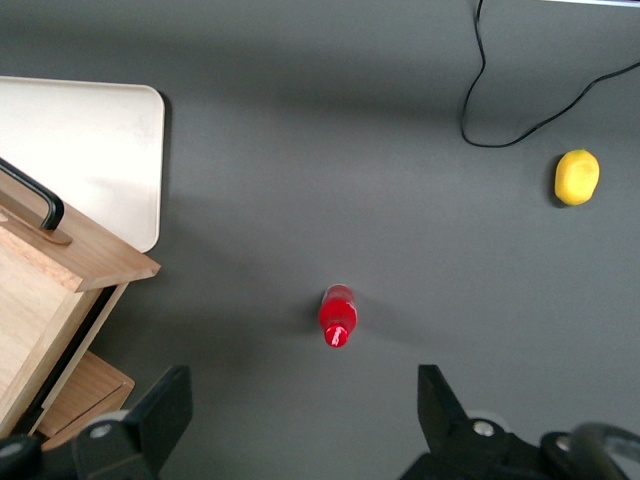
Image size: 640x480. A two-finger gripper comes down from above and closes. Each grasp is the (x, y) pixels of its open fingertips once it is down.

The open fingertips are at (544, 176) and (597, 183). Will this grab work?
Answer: Yes

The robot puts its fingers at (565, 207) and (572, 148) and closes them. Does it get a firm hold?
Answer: Yes

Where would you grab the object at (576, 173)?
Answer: [[572, 148], [573, 207]]

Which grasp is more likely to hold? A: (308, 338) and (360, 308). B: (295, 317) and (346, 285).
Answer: A

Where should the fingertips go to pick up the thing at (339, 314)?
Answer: [[316, 323], [356, 327]]

